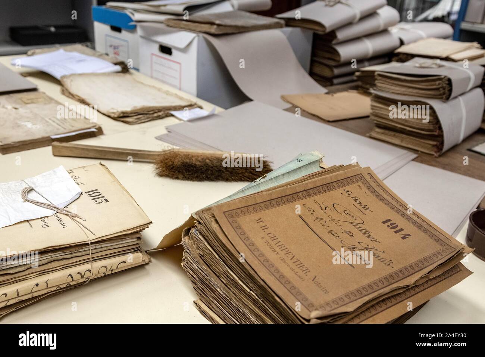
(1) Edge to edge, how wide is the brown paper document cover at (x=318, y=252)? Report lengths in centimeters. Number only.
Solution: 18.4
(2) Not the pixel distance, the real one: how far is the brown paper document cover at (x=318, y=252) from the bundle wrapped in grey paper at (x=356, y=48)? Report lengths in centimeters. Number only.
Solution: 89.4
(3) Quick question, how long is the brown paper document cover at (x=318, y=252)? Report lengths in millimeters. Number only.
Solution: 351
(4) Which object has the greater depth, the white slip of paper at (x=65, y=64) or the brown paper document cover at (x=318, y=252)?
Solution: white slip of paper
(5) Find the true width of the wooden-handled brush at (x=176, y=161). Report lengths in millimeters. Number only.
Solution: 47
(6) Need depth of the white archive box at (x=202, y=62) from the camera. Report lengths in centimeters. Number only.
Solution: 143.4
